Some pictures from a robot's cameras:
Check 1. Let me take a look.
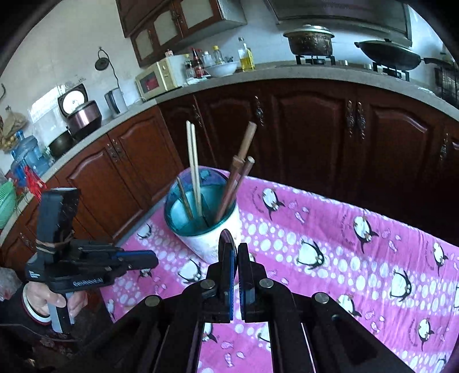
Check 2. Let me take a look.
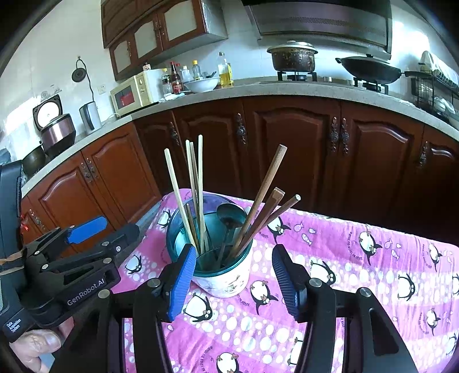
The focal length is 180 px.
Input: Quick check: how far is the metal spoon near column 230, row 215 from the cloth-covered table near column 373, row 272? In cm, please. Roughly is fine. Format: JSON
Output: {"result_cm": 29}
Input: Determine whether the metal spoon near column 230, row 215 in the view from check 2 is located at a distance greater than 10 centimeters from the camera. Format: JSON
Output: {"result": true}
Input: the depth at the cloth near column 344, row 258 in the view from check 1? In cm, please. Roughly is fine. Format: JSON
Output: {"result_cm": 25}
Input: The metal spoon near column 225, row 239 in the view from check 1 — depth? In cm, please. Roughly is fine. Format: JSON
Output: {"result_cm": 12}
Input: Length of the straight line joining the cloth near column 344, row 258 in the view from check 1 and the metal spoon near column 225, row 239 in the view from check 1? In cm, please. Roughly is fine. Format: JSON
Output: {"result_cm": 25}
